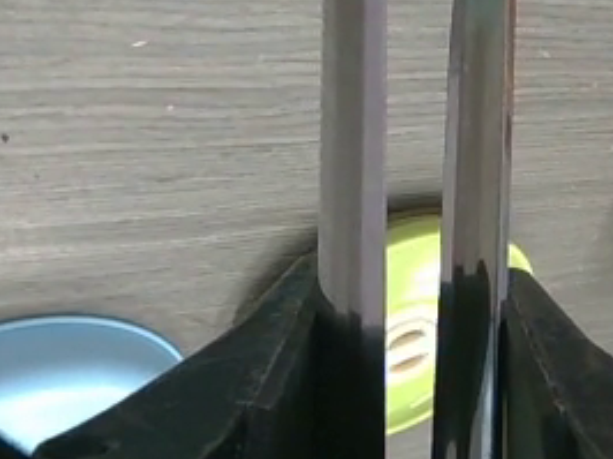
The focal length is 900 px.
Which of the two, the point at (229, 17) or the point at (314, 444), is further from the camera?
The point at (229, 17)
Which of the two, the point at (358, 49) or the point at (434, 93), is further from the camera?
The point at (434, 93)
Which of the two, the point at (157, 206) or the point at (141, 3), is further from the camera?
The point at (157, 206)
